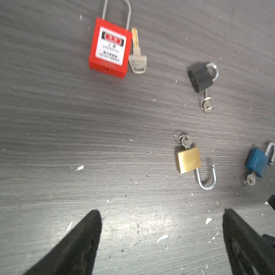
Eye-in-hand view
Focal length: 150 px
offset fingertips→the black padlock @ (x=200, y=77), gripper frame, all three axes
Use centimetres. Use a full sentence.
I can touch the black padlock @ (x=200, y=77) with my fingertips by moving 6.1 cm to the right, 5.4 cm up and 16.6 cm forward.
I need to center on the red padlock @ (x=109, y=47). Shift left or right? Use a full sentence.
Relative to the gripper, the red padlock @ (x=109, y=47) is on the left.
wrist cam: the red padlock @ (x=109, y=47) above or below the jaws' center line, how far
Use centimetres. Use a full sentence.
The up/down move of the end effector in its own frame that lines it up with the red padlock @ (x=109, y=47) is 8.9 cm up.
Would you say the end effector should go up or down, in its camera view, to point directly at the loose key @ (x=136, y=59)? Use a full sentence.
In image space, the end effector points at the loose key @ (x=136, y=59) after moving up.
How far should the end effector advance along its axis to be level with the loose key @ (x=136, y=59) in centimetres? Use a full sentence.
Along where the gripper points, the separation between its tips and the loose key @ (x=136, y=59) is 14.9 cm.
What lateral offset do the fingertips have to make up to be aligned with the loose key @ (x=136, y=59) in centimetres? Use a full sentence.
For the fingers to line up with the loose key @ (x=136, y=59), the hand should shift 2.7 cm to the left.
